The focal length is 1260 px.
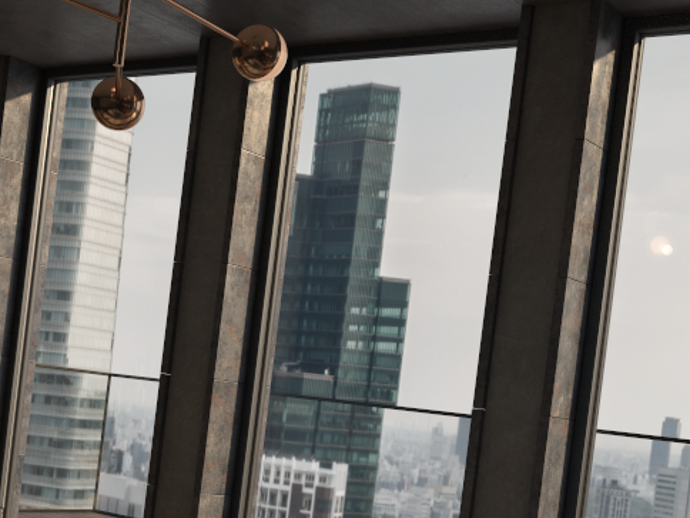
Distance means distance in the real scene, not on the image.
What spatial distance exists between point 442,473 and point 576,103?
1.80 m

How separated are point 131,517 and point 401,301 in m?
2.11

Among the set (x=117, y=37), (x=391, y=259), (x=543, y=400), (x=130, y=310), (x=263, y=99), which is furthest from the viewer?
(x=130, y=310)

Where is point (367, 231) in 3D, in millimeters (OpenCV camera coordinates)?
(111, -131, 6455)

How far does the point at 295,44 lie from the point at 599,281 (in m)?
2.21

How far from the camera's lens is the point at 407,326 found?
623 centimetres

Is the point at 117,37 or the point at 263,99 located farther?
the point at 263,99

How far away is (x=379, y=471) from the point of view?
617 cm

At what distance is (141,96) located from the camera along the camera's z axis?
180 inches

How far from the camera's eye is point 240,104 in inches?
263

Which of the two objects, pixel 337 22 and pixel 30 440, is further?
pixel 30 440

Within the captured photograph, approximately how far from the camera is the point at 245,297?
6.68m

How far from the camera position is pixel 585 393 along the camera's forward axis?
18.3 ft

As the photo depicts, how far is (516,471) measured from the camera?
546 cm

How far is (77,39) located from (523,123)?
282 cm

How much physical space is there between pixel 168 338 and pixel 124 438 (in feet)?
2.76

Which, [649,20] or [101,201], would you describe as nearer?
[649,20]

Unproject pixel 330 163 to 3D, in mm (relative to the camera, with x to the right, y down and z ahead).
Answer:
(-79, -487, 6662)

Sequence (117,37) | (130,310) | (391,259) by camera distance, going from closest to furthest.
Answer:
(117,37)
(391,259)
(130,310)

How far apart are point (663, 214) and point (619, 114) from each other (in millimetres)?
499

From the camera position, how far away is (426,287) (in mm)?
6196

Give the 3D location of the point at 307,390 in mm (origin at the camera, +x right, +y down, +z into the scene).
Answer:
(-196, 679, 6505)

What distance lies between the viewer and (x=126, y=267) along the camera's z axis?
291 inches
